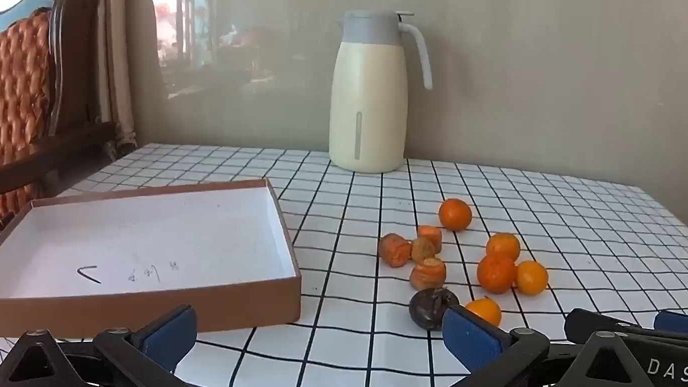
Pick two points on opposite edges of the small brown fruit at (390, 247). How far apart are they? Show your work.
Actual span ≈ 3.4 cm
Edges: (380, 240), (407, 259)
Span in the image = √((407 - 380)² + (259 - 240)²) = 33 px
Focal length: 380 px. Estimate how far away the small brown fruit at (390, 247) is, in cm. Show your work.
Depth = focal length × actual span / span in the image = 380 × 3.4 / 33 = 39.2 cm
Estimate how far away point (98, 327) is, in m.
0.258
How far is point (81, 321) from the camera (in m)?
0.251
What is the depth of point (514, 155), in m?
0.688
